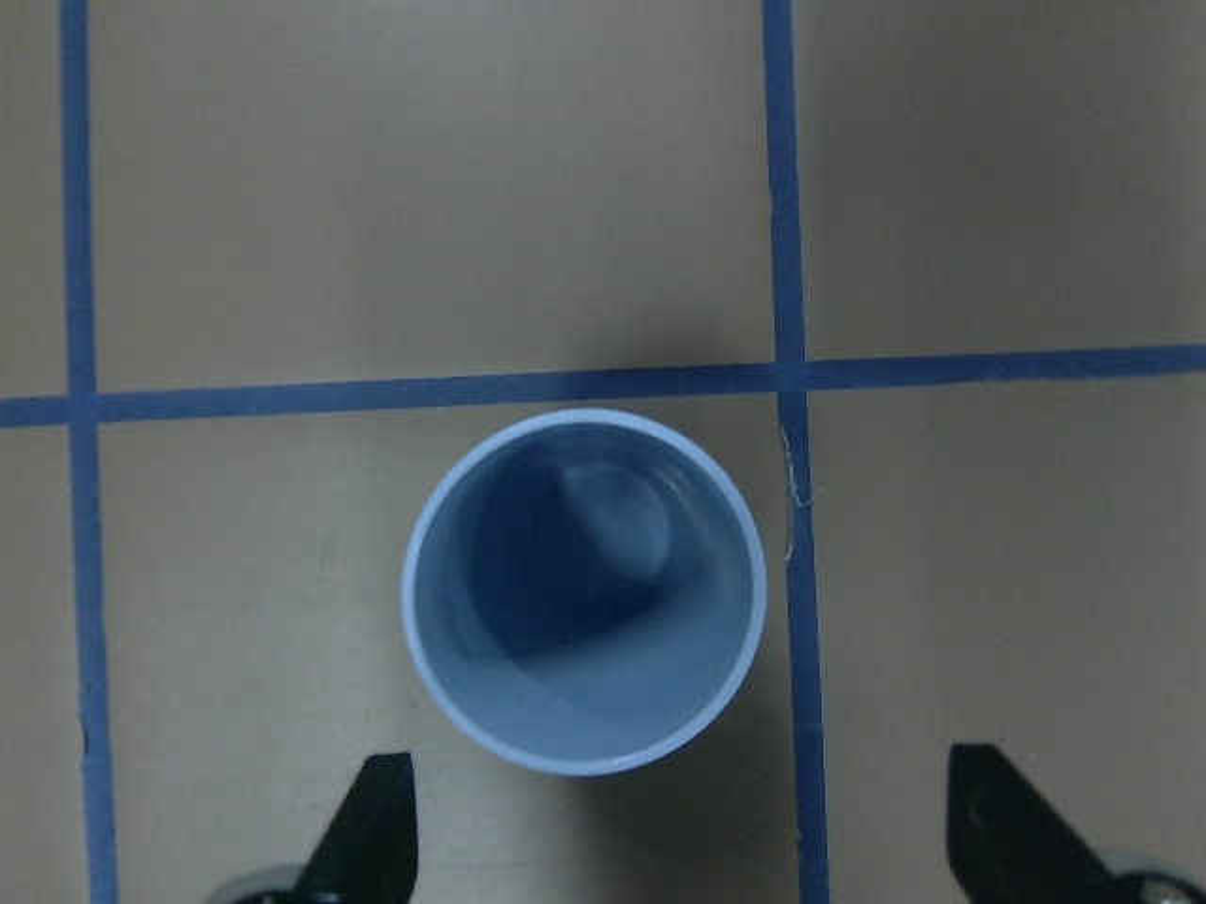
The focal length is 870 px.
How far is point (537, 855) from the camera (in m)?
0.29
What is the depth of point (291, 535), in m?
0.29
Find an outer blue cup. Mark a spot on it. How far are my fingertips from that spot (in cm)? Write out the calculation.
Where the fingertips would meet: pixel (675, 767), depth ≈ 16.0 cm
Outer blue cup: pixel (585, 575), depth ≈ 28.7 cm
Forward = object depth − fingertip depth = 28.7 − 16.0 = 12.7 cm
Right of the fingertips ≈ -2.0 cm
Down from the fingertips ≈ -1.7 cm
Straight-line distance = √(forward² + right² + down²) = √(12.7² + (-2.0)² + (-1.7)²) = 13.0 cm
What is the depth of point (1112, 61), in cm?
28.1
